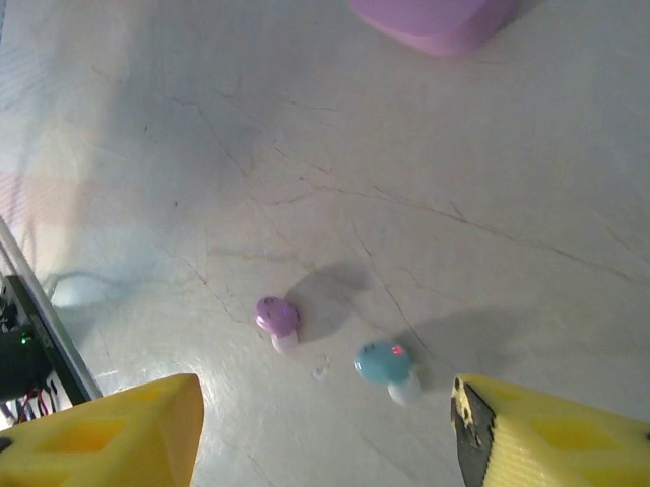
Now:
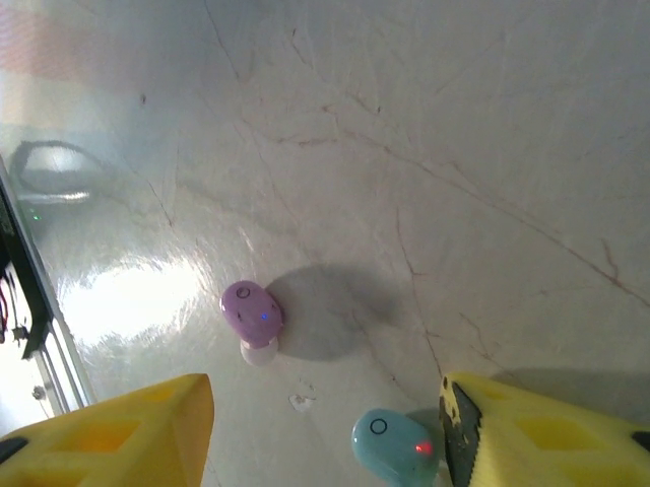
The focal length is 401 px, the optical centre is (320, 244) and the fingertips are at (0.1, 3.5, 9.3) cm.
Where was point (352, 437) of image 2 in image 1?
[356, 365]
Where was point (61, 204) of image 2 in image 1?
[103, 303]
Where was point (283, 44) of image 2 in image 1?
[270, 149]
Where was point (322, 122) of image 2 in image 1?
[301, 185]
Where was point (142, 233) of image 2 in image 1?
[181, 299]
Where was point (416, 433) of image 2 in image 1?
[392, 343]
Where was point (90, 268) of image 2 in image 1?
[135, 346]
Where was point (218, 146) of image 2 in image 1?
[236, 219]
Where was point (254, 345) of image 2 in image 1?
[282, 334]
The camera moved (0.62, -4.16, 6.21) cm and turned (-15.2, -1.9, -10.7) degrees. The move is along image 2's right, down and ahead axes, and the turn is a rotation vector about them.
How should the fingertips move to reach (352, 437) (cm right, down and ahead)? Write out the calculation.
In image 1: (356, 365)
Lens distortion: small
Without the rotation = (356, 365) rotated by (15.2, 1.9, 10.7) degrees = (355, 261)
Shift in y = 261 − 437 = -176 px
Pixels from centre = 261 − 244 = 17 px
Depth = (focal length × move down − pixels from centre × move ahead) ÷ shift = (401 × (-4.16) − 17 × 6.21) ÷ (-176) = (-1668.16 − 105.57) ÷ (-176) = -1773.73 ÷ (-176) = 10.1 cm
Right of the camera = (x − centre x) × depth ÷ focal length = (352 − 320) × 10.1 ÷ 401 = 0.8 cm
Down from the camera = (y − centre y) × depth ÷ focal length = (437 − 244) × 10.1 ÷ 401 = 4.9 cm
From the fingertips = (right, down, depth) − fingertips = (0.8, 4.9, 10.1) − (0.1, 3.5, 9.3) = (0.7, 1.4, 0.8) cm
If I closed now, would that point be between the fingertips? maybe
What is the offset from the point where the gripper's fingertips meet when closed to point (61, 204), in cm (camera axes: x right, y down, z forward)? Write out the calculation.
In image 1: (103, 303)
Lens distortion: small
Without the rotation = (103, 303) rotated by (15.2, 1.9, 10.7) degrees = (121, 157)
Shift in x = 121 − 61 = 60 px
Pixels from centre = 121 − 320 = -199 px
Depth = (focal length × move right − pixels from centre × move ahead) ÷ shift = (401 × 0.62 − (-199) × 6.21) ÷ 60 = (248.62 − (-1235.79)) ÷ 60 = 1484.41 ÷ 60 = 24.7 cm
Right of the camera ≈ -16.1 cm
Down from the camera ≈ -2.5 cm
From the fingertips = (right, down, depth) − fingertips = (-16.1, -2.5, 24.7) − (0.1, 3.5, 9.3) = (-16.2, -6.0, 15.4) cm
If I closed now, would that point be between the fingertips? no
